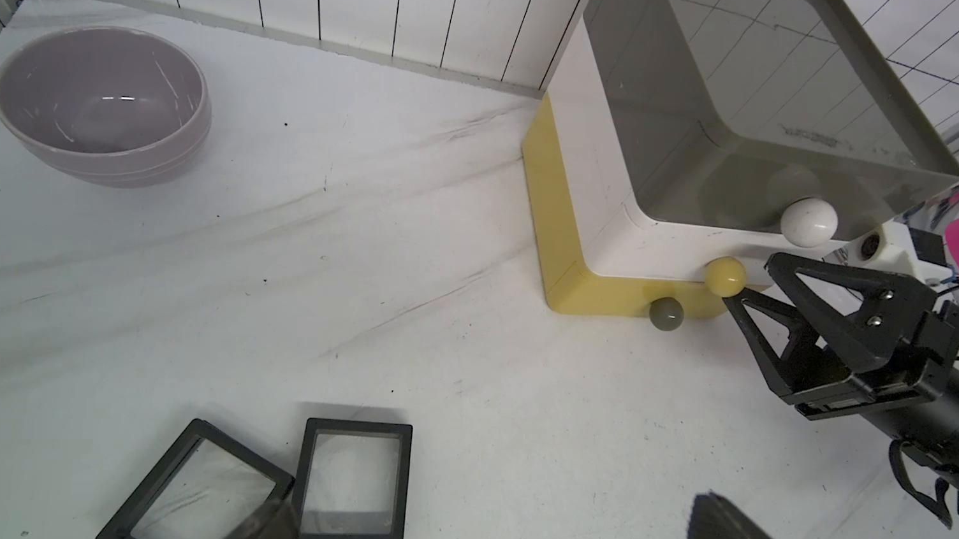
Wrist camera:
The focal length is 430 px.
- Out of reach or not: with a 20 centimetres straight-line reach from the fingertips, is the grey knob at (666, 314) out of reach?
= Yes
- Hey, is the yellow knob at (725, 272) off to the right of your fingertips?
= Yes
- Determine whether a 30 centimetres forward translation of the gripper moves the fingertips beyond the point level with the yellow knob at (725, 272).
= Yes
